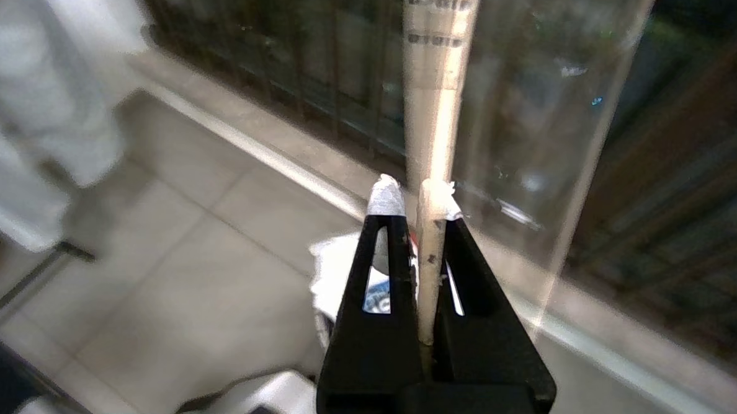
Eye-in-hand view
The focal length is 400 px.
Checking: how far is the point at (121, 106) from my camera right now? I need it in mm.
About 1627 millimeters.
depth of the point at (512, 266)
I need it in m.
It's about 1.105 meters away.
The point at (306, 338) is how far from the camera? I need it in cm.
The point at (306, 338) sits about 129.9 centimeters away.
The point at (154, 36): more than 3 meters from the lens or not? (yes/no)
No.
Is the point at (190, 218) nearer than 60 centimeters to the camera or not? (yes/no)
No.
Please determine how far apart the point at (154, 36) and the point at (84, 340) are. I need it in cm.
approx 104.8 centimeters
